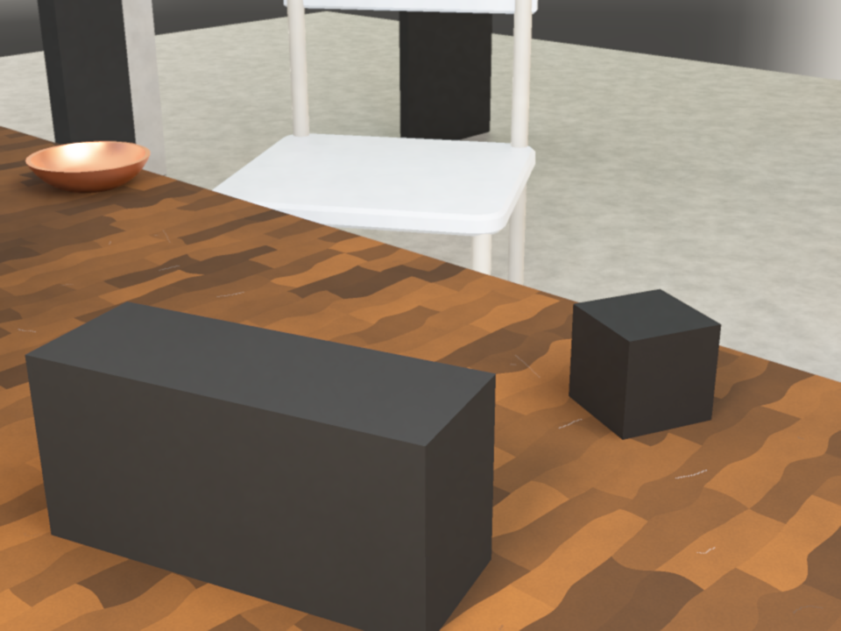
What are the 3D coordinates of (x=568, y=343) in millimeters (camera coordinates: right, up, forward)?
(66, -12, 514)

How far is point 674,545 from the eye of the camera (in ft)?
1.203

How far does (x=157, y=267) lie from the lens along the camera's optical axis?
606 millimetres

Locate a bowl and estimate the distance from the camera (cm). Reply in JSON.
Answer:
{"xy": [88, 160], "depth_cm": 77.2}

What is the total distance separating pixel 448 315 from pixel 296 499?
0.233 metres

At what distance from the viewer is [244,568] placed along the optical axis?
1.115ft

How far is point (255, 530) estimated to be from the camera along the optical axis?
0.333 meters

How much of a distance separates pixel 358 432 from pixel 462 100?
360.7 centimetres

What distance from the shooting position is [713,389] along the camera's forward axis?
1.444 feet

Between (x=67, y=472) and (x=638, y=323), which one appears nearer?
(x=67, y=472)

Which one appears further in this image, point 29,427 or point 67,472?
point 29,427

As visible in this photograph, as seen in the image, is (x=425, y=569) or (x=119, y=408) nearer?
(x=425, y=569)

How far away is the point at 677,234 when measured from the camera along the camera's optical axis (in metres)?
2.948

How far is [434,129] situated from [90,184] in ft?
10.166

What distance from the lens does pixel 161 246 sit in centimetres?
63.7

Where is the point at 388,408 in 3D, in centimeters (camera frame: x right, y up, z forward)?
(-0.9, -2.5, 31.5)

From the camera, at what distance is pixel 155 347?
13.93 inches

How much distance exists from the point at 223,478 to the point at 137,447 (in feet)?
0.100
